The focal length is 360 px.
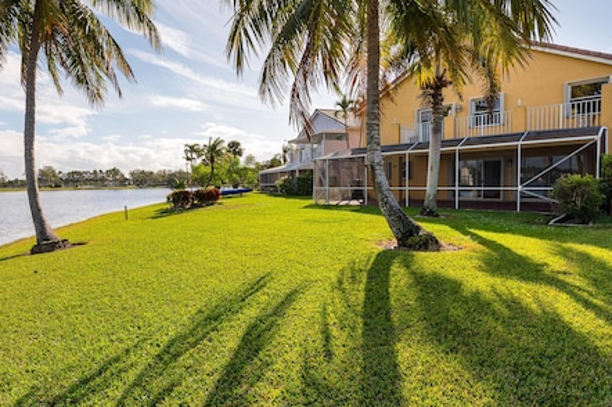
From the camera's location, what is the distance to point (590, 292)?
198 inches

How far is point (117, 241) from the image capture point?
1078 centimetres

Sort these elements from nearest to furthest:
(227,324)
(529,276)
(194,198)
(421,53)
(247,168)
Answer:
(227,324)
(529,276)
(421,53)
(194,198)
(247,168)

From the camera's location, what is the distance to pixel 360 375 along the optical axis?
3.18m

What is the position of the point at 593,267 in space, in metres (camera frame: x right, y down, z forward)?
(4.53, 1.02, 6.13)

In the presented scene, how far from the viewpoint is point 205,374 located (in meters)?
3.23

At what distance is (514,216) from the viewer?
12.8 m

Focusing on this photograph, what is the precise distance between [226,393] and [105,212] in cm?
3112

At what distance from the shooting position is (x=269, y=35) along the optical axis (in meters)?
7.74

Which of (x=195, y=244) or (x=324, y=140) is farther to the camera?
(x=324, y=140)

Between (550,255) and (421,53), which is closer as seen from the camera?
(550,255)

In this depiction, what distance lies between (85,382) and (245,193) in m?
39.4

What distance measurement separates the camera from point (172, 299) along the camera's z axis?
5184 mm

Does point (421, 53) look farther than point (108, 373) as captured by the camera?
Yes

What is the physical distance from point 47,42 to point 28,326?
1052cm

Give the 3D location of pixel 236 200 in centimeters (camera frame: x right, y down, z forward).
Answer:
(-605, -29, 3009)

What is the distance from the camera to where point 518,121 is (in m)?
16.1

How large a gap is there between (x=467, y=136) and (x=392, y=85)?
689cm

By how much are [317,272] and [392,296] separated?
63.4 inches

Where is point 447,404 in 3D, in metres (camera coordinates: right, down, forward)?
(1.04, 1.51, 2.80)

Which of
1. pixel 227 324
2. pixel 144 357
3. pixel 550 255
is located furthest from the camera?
pixel 550 255

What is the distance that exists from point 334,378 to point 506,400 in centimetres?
129

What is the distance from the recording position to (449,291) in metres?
5.14
